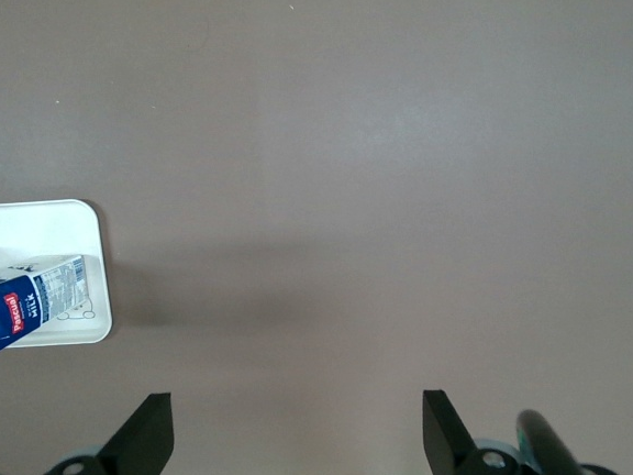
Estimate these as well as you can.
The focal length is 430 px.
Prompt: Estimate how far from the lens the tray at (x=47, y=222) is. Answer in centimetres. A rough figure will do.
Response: 63 cm

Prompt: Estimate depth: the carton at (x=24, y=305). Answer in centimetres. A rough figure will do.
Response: 51 cm

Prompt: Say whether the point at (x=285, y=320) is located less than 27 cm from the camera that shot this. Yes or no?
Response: no

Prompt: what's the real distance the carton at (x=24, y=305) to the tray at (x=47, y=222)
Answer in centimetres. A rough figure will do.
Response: 17 cm

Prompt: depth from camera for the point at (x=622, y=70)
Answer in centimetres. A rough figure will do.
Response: 58 cm

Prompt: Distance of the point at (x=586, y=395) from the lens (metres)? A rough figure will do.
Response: 0.65 m

